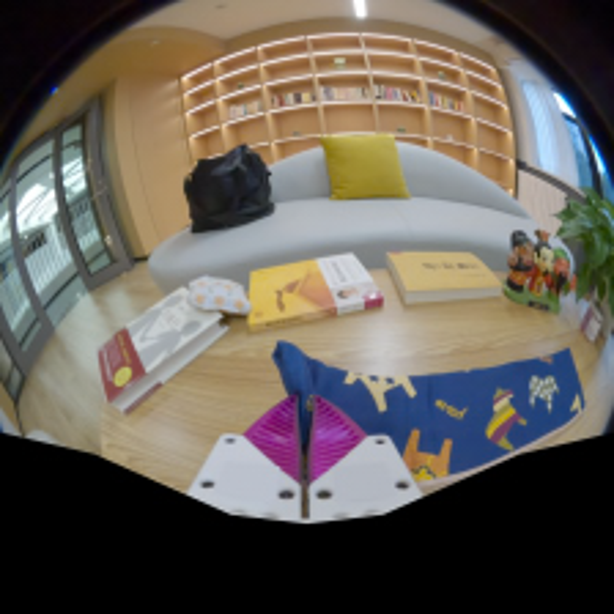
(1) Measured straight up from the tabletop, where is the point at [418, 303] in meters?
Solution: 0.000
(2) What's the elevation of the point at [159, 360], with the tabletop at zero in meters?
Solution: 0.035
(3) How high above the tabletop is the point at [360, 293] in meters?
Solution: 0.019
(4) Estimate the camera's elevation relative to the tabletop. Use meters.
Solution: 0.229
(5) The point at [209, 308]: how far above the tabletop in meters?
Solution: 0.047
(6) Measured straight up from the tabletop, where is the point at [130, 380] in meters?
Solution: 0.035
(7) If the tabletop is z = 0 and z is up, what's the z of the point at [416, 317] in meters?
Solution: 0.000
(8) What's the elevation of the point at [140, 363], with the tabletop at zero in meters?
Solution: 0.036
